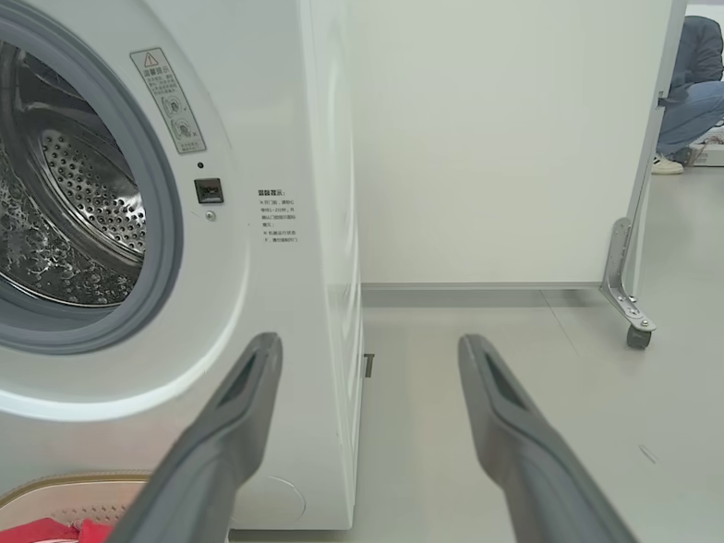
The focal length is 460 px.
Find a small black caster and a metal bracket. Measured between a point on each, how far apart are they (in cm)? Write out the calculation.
Small black caster: at (637, 336), depth ≈ 81.6 cm
Metal bracket: at (613, 290), depth ≈ 91.7 cm
Offset in the image plane ≈ 8.7 cm
Depth offset = 91.7 - 81.6 = 10.1 cm
Distance = √(offset in the image plane² + depth offset²) = √(8.7² + 10.1²) = 13.3 cm
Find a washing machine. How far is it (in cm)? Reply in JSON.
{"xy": [59, 138], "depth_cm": 60.1}
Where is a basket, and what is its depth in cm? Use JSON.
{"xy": [67, 498], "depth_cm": 46.5}
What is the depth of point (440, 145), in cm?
81.8
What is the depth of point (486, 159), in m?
0.824
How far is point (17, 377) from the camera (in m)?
0.436
